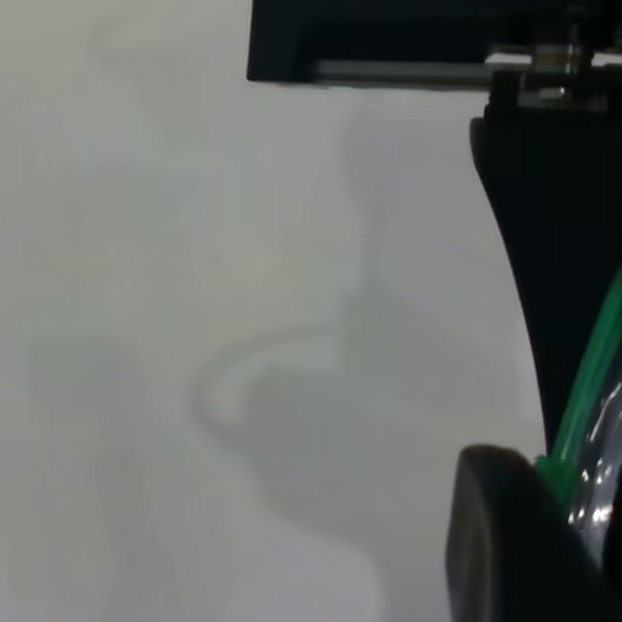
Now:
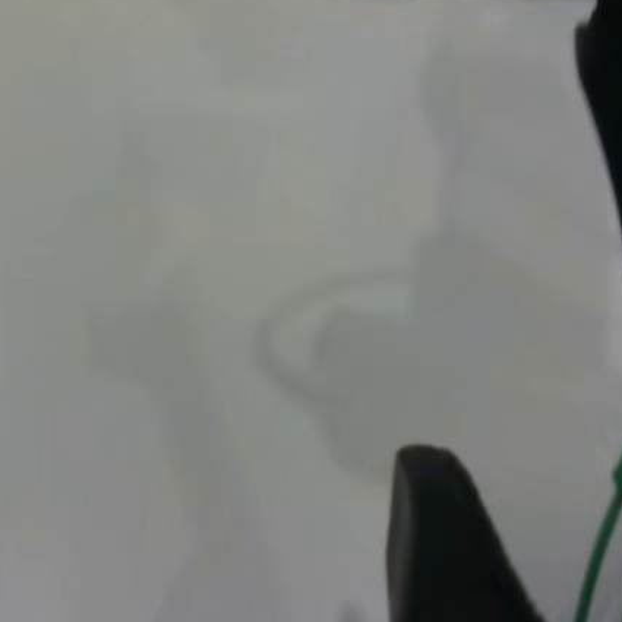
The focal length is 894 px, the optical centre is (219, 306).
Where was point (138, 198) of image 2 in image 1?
[80, 251]
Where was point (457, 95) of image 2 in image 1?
[382, 162]
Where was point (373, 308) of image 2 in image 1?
[304, 360]
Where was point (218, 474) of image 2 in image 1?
[154, 521]
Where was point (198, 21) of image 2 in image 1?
[141, 85]
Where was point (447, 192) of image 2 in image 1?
[373, 252]
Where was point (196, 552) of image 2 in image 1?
[131, 598]
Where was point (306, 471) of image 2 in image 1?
[239, 517]
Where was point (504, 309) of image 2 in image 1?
[425, 362]
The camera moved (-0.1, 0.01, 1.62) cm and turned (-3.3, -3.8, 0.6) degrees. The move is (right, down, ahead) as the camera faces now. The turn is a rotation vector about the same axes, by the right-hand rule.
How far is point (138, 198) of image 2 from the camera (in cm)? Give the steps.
Match in image 1: (80, 251)
Lens distortion: small
Without the rotation = (80, 251) rotated by (3.3, 3.8, -0.6) degrees = (139, 201)
Shift in y = 201 − 198 = 3 px, too small to triangulate
Depth by eye ≈ 41.2 cm
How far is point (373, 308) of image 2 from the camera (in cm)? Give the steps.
Match in image 1: (304, 360)
Lens distortion: small
Without the rotation = (304, 360) rotated by (3.3, 3.8, -0.6) degrees = (364, 307)
Shift in x = 364 − 373 = -9 px, too small to triangulate
Depth by eye ≈ 36.8 cm
